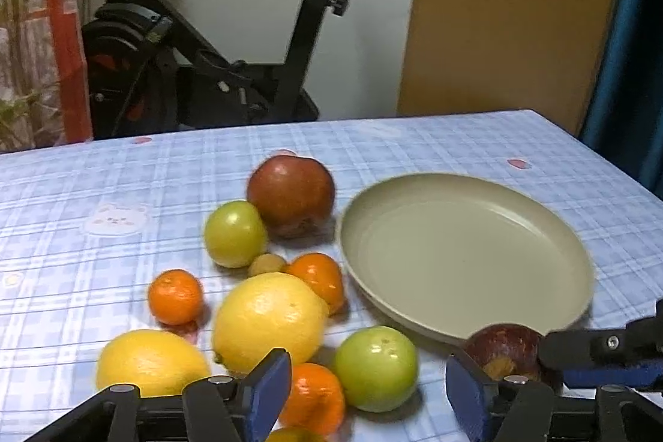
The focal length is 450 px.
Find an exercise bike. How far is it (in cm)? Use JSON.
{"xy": [156, 74], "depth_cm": 108.5}
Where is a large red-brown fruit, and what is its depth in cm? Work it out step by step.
Position in the image: (292, 191)
Edges: (269, 158), (317, 227)
Apparent size = √((317 − 269)² + (227 − 158)²) = 84 px
Real size ≈ 6.6 cm
Depth = focal length × real size ÷ apparent size = 450 × 6.6 ÷ 84 = 35.4 cm
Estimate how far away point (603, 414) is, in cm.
8.3
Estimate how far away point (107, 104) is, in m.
1.144
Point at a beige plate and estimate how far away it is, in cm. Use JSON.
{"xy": [452, 255], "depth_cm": 36.2}
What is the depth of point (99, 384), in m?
0.192
